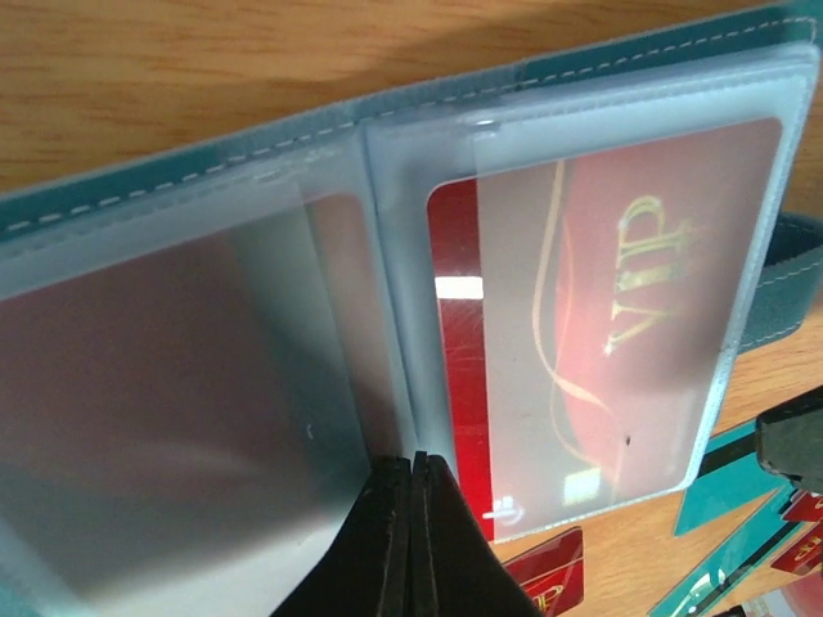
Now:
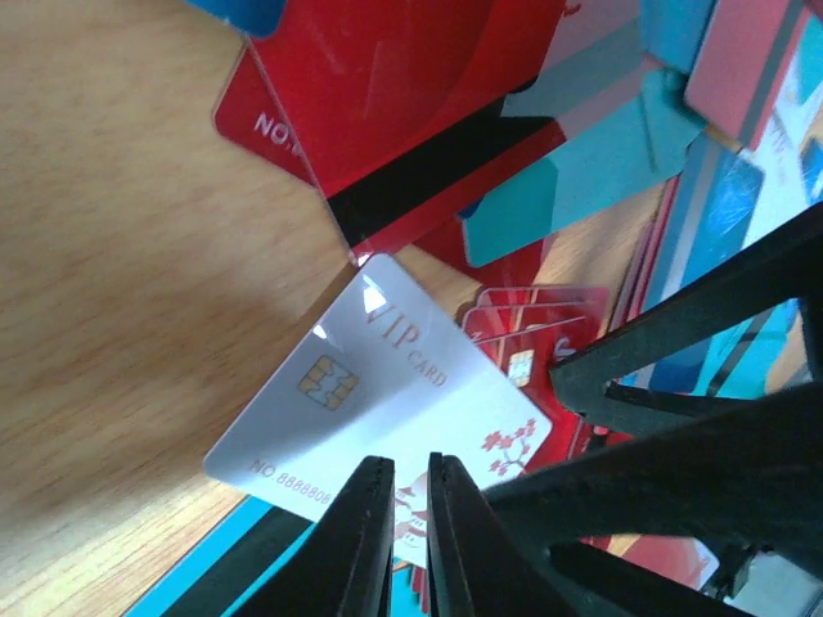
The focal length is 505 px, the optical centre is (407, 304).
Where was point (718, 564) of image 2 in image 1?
out of view
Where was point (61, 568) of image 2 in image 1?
[779, 373]
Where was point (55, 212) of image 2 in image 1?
out of view
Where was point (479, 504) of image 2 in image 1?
on the gripper
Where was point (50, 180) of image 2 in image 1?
out of view
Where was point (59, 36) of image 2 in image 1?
out of view
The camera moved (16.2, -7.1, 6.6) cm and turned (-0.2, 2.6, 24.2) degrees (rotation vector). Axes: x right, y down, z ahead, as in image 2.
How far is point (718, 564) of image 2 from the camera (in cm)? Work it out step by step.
Same point in image 1: out of view, so can't triangulate
Depth ≈ 27.0 cm
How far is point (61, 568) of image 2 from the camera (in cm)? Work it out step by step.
Same point in image 1: (779, 373)
Lens distortion: small
Corrected for the turn = (779, 373) rotated by (0.2, -2.6, -24.2) degrees = (741, 220)
Shift in x = 741 − 61 = 680 px
Pixels from centre = 741 − 407 = 334 px
Depth = (focal length × move right − pixels from centre × move ahead) / shift = (505 × 16.2 − 334 × 6.6) / 680 = (8181 − 2204.4) / 680 = 5976.6 / 680 = 8.8 cm
